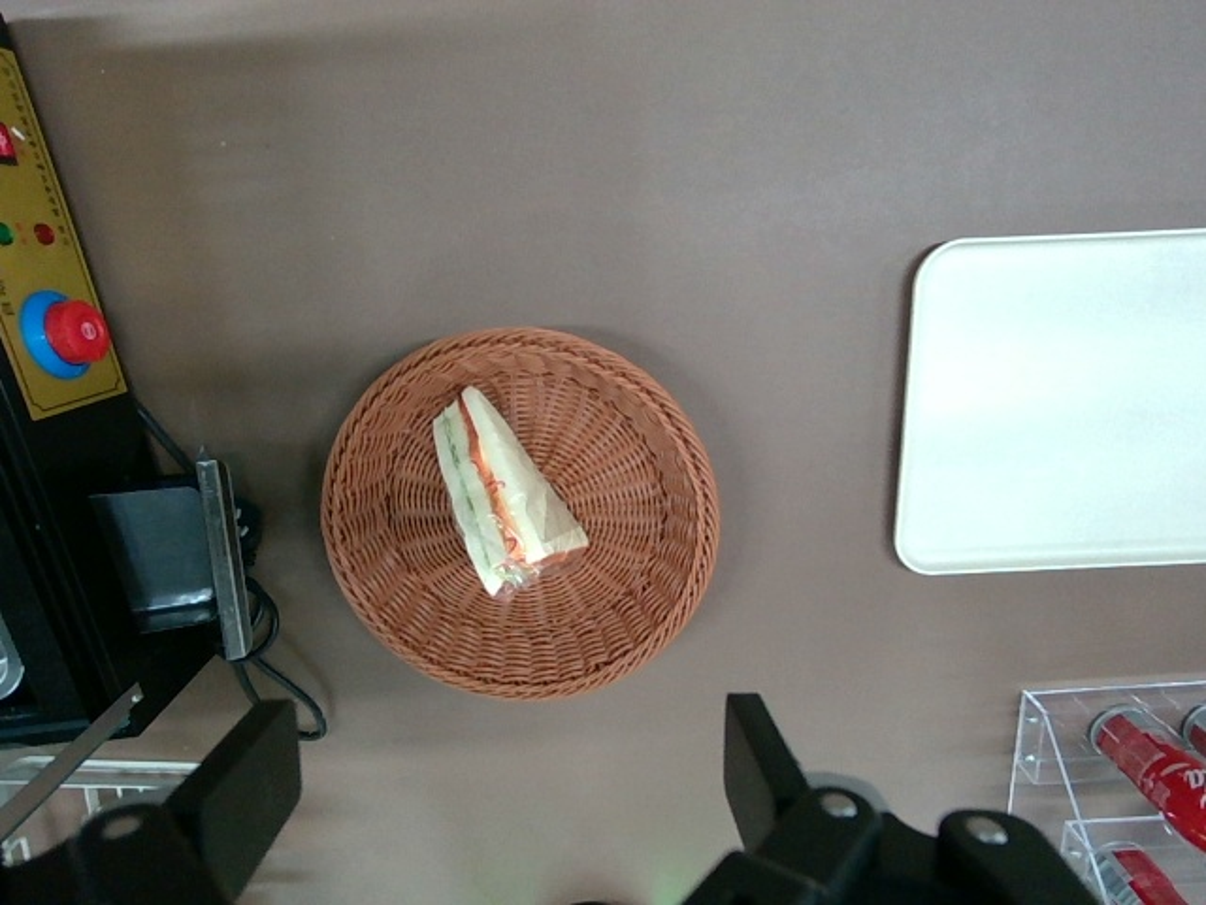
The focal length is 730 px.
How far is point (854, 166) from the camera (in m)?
0.52
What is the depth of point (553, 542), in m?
0.49
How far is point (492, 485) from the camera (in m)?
0.49
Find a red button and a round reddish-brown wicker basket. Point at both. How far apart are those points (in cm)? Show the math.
Red button: at (78, 330), depth: about 49.1 cm
Round reddish-brown wicker basket: at (617, 447), depth: about 56.4 cm
Difference across the image: about 37.4 cm
Depth difference = 56.4 - 49.1 = 7.3 cm
Distance = sqrt(difference across the image^2 + depth difference^2) = sqrt(37.4^2 + 7.3^2) = 38.1 cm
